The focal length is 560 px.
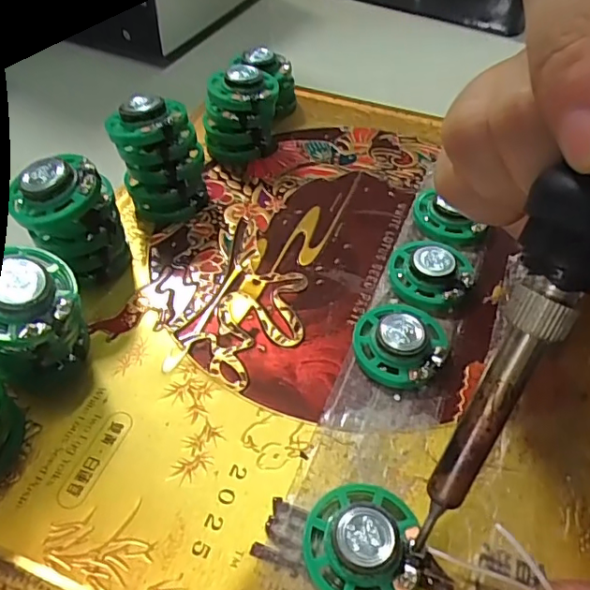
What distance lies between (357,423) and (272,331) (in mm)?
39

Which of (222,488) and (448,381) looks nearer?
(222,488)

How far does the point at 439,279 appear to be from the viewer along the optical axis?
0.18m

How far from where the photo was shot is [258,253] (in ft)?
0.64

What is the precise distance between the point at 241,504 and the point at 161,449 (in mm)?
27

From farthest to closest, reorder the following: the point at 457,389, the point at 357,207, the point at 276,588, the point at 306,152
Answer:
1. the point at 306,152
2. the point at 357,207
3. the point at 457,389
4. the point at 276,588

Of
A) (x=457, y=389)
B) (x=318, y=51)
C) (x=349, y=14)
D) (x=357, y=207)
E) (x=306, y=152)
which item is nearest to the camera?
(x=457, y=389)

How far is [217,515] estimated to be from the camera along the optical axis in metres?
0.14

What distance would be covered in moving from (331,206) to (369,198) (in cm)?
1.6

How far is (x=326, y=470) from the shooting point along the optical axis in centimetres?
14.5

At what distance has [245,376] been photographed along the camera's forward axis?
16.3cm

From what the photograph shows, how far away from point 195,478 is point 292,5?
35.3cm

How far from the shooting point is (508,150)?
4.55 inches

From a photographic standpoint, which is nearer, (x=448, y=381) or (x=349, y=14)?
(x=448, y=381)

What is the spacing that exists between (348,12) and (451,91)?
9.1 cm

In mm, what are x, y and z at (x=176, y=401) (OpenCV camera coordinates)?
(-34, 30, 158)

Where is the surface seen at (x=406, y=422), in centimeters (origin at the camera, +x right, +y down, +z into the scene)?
(3.1, 3.5, 15.4)

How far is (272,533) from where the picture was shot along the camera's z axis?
13.4 cm

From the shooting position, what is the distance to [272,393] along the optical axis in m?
0.16

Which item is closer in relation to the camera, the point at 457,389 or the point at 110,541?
the point at 110,541

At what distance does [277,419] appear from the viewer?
0.15m

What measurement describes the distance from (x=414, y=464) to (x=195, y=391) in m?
0.06

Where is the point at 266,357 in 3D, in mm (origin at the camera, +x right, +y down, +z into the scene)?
(-9, 19, 167)
